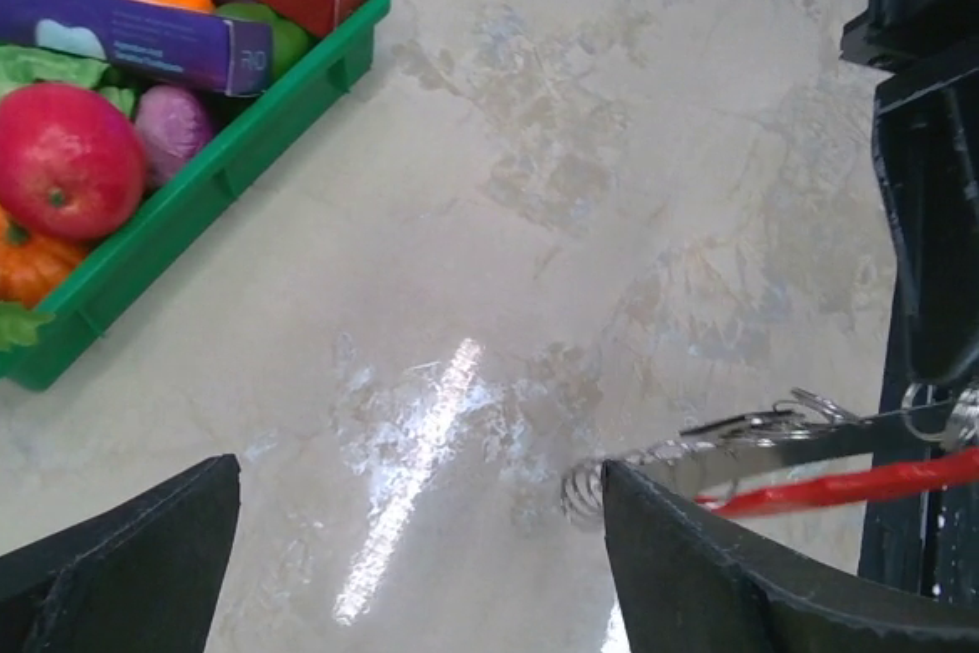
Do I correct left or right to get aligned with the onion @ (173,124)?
left
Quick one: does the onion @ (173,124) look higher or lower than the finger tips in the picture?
higher
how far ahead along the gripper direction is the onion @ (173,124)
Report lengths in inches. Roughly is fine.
11
